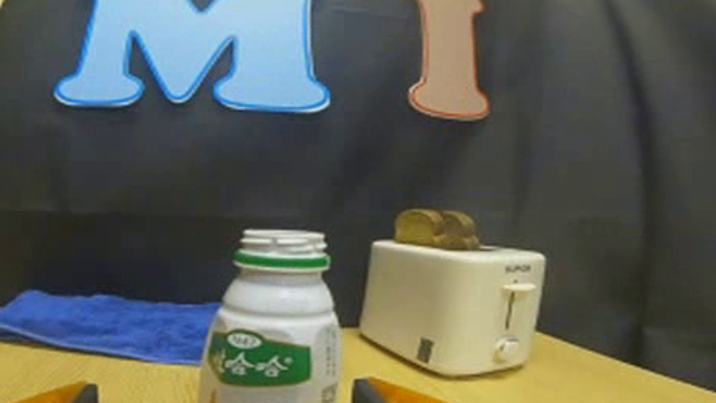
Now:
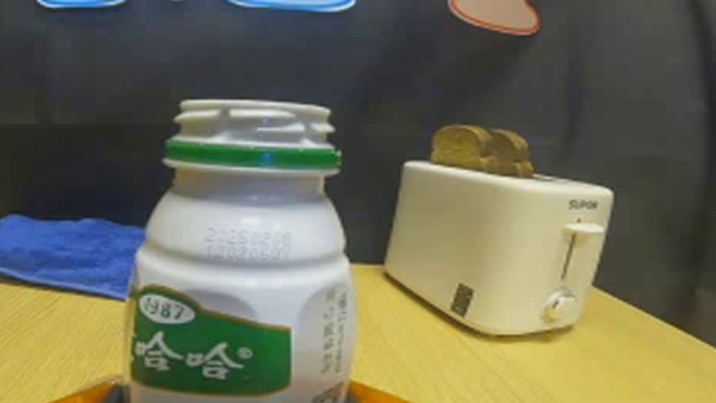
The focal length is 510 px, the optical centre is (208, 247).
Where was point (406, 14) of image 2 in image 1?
[372, 109]
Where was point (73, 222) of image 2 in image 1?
[87, 297]
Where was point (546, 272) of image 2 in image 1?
[492, 323]
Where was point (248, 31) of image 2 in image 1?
[239, 132]
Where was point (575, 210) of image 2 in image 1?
[511, 273]
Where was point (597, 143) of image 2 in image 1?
[542, 210]
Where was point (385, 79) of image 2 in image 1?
[354, 170]
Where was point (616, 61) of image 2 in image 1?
[559, 134]
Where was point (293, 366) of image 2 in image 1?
[314, 367]
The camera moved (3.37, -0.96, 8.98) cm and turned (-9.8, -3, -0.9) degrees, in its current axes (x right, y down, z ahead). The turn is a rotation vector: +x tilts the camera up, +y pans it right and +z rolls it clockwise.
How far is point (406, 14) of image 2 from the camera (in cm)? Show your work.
In image 1: (372, 109)
Lens distortion: too large to triangulate
Depth ≈ 50.7 cm
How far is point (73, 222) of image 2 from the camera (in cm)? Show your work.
In image 1: (87, 297)
Lens distortion: too large to triangulate
Depth ≈ 59.0 cm
